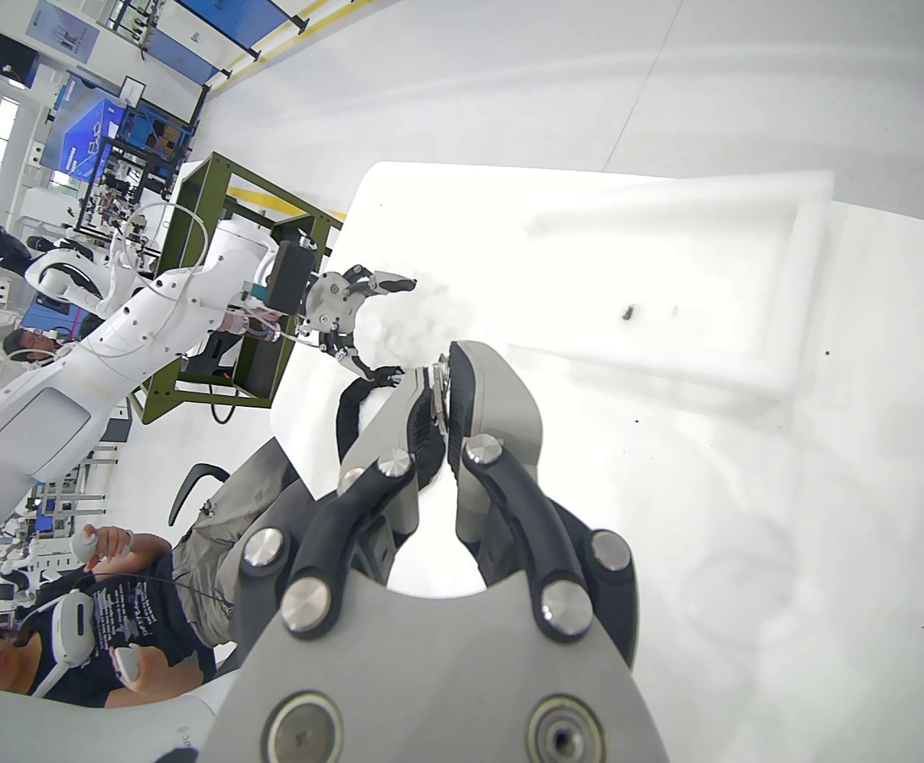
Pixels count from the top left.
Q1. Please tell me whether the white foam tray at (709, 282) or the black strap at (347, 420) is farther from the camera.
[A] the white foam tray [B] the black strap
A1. [B] the black strap

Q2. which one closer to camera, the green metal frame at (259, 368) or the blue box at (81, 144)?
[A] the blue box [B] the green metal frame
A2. [B] the green metal frame

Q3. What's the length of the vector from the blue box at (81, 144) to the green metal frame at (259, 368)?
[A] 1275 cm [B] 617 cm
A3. [B] 617 cm

